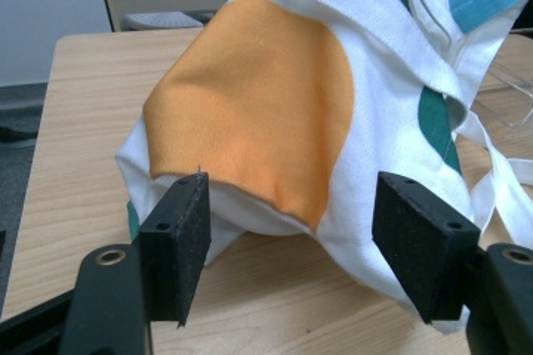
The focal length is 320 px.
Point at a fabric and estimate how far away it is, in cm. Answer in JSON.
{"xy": [314, 95], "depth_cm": 16.4}
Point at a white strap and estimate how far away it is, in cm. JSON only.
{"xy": [498, 191], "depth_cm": 25.4}
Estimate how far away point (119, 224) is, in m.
0.237
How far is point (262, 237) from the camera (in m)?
0.238
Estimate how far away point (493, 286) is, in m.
0.060
